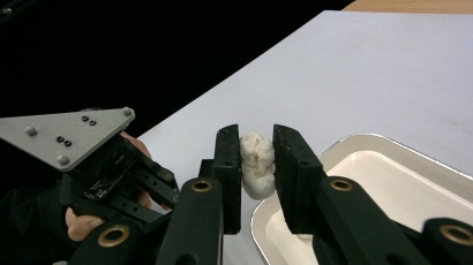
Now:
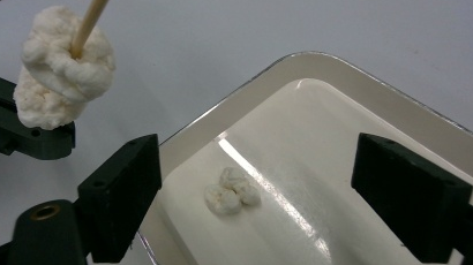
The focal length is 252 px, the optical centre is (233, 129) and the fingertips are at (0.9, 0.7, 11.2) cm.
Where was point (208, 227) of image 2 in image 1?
[296, 247]
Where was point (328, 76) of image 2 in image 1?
[375, 148]
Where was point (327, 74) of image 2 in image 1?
[374, 147]
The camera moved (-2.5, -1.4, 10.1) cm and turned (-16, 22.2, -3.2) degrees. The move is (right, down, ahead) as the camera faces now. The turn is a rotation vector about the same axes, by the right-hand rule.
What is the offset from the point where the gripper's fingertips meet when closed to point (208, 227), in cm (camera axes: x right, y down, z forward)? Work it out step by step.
In image 1: (296, 247)
Lens distortion: small
Without the rotation = (296, 247) rotated by (16, -22.2, 3.2) degrees = (191, 168)
Shift in y = 168 - 227 = -59 px
Pixels from centre = 168 - 129 = 39 px
Depth = (focal length · move down - pixels from centre · move ahead) / shift = (252 · (-1.4) - 39 · 10.1) / (-59) = (-352.8 - 393.9) / (-59) = -746.7 / (-59) = 12.7 cm
Right of the camera = (x - centre x) · depth / focal length = (208 - 233) · 12.7 / 252 = -1.3 cm
Down from the camera = (y - centre y) · depth / focal length = (227 - 129) · 12.7 / 252 = 4.9 cm
Offset = (right, down, depth) - fingertips = (-1.3, 4.9, 12.7) - (0.9, 0.7, 11.2) = (-2.2, 4.2, 1.5) cm
Is that point where the fingertips would close? no
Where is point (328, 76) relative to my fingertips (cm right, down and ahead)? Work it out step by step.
In image 1: (375, 148)
Lens distortion: small
Without the rotation = (375, 148) rotated by (16, -22.2, 3.2) degrees = (266, 83)
Shift in x = 266 - 328 = -62 px
Pixels from centre = 266 - 233 = 33 px
Depth = (focal length · move right - pixels from centre · move ahead) / shift = (252 · (-2.5) - 33 · 10.1) / (-62) = (-630 - 333.3) / (-62) = -963.3 / (-62) = 15.5 cm
Right of the camera = (x - centre x) · depth / focal length = (328 - 233) · 15.5 / 252 = 5.8 cm
Down from the camera = (y - centre y) · depth / focal length = (76 - 129) · 15.5 / 252 = -3.3 cm
Offset = (right, down, depth) - fingertips = (5.8, -3.3, 15.5) - (0.9, 0.7, 11.2) = (4.9, -4.0, 4.3) cm
Is that point where the fingertips would close? no
